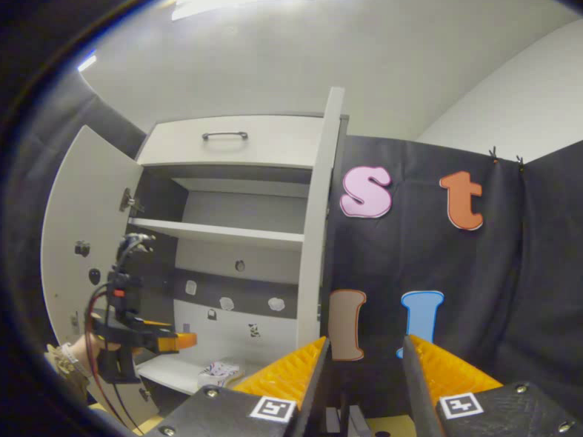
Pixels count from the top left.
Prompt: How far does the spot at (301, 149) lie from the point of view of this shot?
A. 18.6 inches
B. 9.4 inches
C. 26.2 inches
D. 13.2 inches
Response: A

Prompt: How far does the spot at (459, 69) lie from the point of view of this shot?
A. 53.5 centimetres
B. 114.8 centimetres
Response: B

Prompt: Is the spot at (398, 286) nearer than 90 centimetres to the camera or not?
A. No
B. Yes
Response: B

